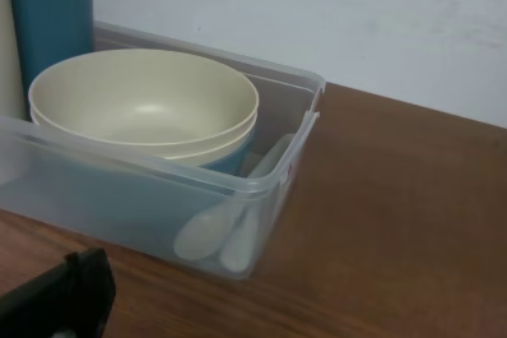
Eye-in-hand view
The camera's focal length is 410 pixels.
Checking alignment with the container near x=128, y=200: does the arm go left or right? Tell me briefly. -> Going by the photo, left.
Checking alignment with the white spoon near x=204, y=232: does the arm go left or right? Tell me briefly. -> Going by the photo, left.
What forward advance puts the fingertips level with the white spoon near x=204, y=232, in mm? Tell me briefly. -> 142 mm or so.
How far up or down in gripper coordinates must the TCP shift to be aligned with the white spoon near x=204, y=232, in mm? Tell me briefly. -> It's 109 mm down in the gripper's frame.
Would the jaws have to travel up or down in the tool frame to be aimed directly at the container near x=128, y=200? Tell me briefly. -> Move the gripper down.
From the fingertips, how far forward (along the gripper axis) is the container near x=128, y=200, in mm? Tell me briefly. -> Approximately 149 mm.
